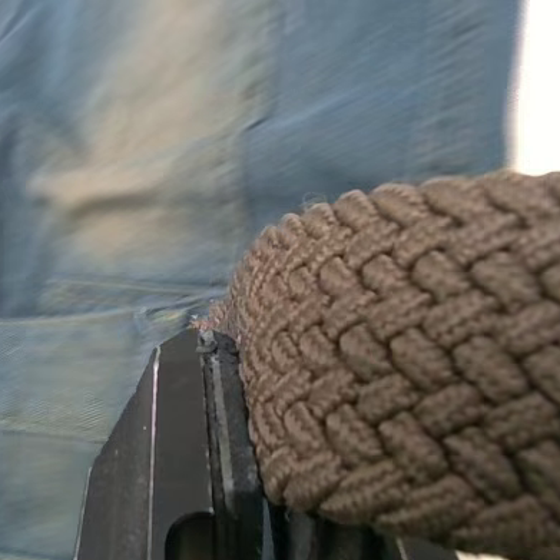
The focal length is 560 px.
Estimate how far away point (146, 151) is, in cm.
24.8
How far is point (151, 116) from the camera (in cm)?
26.0
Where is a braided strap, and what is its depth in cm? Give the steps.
Location: (453, 340)
Edges: (438, 181), (438, 542)
Size in the image = 542 - 181 = 361 px
Real size ≈ 3.7 cm
Depth = focal length × real size / size in the image = 560 × 3.7 / 361 = 5.7 cm
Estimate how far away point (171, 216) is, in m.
0.225
